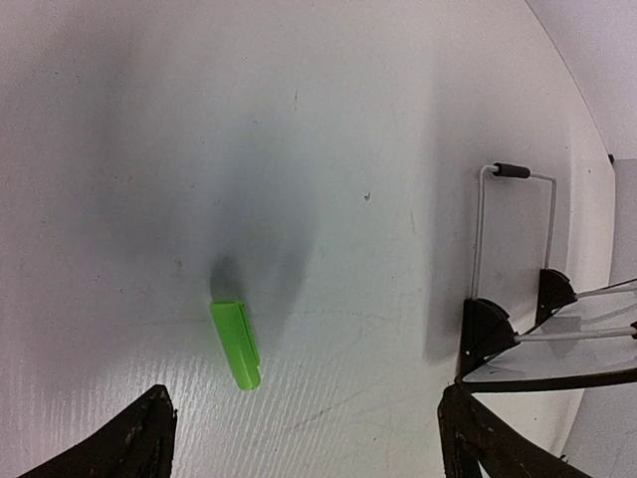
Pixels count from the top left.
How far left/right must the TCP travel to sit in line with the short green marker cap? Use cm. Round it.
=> From here, 3 cm to the left.
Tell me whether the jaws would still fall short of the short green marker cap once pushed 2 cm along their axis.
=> Yes
